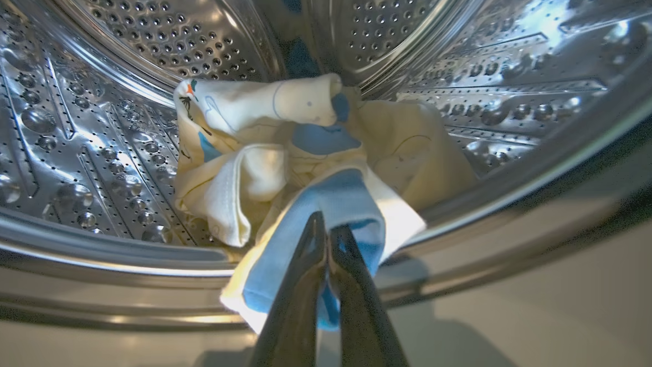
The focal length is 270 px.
Is the spot at pixel <194, 295> further back in the scene than the spot at pixel <158, 82>? (Y/N) N
Please report the distance between the lens and the spot at pixel <176, 326>. (Unit: mm) 147 mm
Verify: the spot at pixel <109, 321> has smaller depth from the camera than the spot at pixel <97, 34>. (Y/N) Y
Tell me how far into the scene the spot at pixel <34, 365> sits, measured from the camera. (Unit: mm) 108 mm
